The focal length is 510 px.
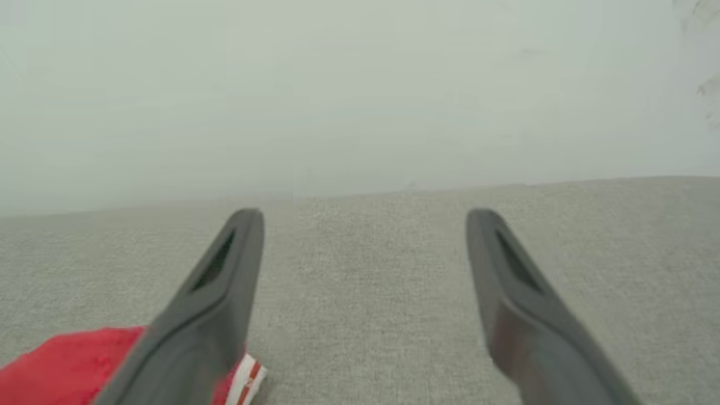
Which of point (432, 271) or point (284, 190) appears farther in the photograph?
point (284, 190)

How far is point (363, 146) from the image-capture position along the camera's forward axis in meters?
0.635

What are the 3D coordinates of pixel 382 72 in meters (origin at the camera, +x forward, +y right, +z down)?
(0.587, 0.026, -0.152)

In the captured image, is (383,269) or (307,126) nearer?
(383,269)

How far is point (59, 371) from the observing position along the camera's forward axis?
19.8 cm

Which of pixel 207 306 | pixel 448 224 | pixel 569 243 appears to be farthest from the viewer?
pixel 448 224

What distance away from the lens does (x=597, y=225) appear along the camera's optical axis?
0.383m

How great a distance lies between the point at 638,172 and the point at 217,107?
528mm

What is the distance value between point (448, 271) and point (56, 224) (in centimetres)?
38.1

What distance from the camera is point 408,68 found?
0.583m

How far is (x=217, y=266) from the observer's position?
0.091m

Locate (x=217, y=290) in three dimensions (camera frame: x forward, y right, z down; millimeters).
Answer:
(84, -23, 14)

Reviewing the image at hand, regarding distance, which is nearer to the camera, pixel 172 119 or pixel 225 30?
pixel 225 30

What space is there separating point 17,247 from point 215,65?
285 millimetres

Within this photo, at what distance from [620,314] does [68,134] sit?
655 millimetres

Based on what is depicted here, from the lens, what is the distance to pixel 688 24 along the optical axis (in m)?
0.542

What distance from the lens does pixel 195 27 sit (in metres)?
0.572

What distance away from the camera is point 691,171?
62.7 cm

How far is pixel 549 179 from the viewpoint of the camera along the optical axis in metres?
0.643

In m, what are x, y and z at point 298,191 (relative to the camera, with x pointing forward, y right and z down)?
(0.671, -0.081, -0.015)

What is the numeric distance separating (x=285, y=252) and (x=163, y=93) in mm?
339

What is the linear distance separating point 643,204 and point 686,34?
265mm

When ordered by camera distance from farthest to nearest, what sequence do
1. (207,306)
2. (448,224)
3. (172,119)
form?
(172,119) → (448,224) → (207,306)
